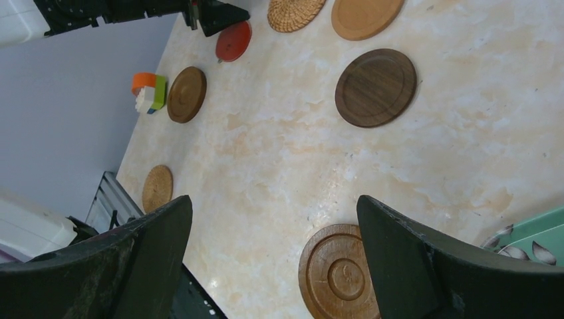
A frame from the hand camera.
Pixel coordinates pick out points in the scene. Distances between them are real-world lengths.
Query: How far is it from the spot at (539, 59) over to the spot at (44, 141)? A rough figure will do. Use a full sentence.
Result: The actual distance between the spot at (539, 59) and the spot at (44, 141) is close to 32 inches.
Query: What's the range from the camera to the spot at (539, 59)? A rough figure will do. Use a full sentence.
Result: The estimated depth of the spot at (539, 59) from the camera is 9 inches.
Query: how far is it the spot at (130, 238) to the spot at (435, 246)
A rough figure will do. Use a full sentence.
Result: A straight line from the spot at (130, 238) to the spot at (435, 246) would be 4 inches long.
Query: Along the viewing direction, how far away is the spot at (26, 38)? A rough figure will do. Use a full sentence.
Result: The spot at (26, 38) lies at roughly 13 inches from the camera.
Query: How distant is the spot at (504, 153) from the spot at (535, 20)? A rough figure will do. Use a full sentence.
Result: The segment joining the spot at (535, 20) and the spot at (504, 153) has a length of 5 inches.
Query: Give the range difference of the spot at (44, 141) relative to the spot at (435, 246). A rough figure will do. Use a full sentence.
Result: From the viewpoint, the spot at (44, 141) is farther than the spot at (435, 246) by approximately 21 inches.
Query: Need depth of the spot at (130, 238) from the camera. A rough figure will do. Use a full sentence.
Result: The spot at (130, 238) sits 3 inches from the camera.
